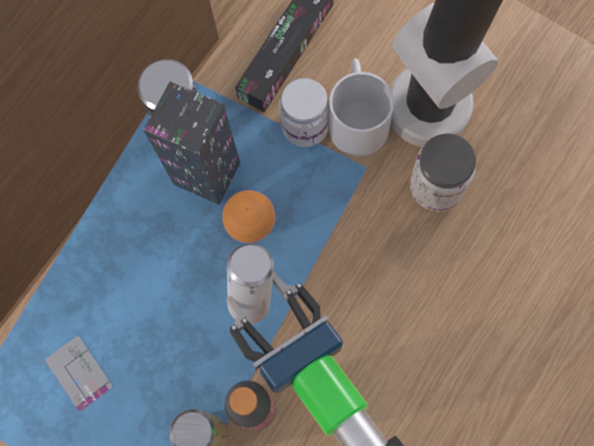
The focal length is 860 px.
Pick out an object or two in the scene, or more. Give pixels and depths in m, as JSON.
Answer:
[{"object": "bottle", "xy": [250, 405], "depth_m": 0.958}, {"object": "card", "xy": [79, 373], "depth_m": 1.144}, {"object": "mug", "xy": [360, 111], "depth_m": 1.228}, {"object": "jar", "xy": [304, 111], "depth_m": 1.130}]

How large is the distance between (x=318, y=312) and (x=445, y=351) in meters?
0.225

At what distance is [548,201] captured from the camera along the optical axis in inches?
46.78

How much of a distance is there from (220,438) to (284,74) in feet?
1.686

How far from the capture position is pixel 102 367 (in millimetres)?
1146

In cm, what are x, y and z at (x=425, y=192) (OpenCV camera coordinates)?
(17.0, -4.0, 113.0)

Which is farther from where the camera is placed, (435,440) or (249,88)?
(249,88)

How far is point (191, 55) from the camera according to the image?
6.981 ft

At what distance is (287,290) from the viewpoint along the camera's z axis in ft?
3.346

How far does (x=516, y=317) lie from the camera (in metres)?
1.147

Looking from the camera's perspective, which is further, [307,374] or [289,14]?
[289,14]

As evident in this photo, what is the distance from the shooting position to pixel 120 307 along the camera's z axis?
116.7 centimetres

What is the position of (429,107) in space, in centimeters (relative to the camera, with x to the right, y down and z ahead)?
(17.6, -15.3, 113.8)

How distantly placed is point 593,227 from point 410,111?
0.972ft

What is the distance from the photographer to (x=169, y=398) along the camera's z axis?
1133mm

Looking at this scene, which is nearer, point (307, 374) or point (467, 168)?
point (307, 374)

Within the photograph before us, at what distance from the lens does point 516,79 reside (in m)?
1.238

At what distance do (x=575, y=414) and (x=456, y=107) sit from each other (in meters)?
0.440
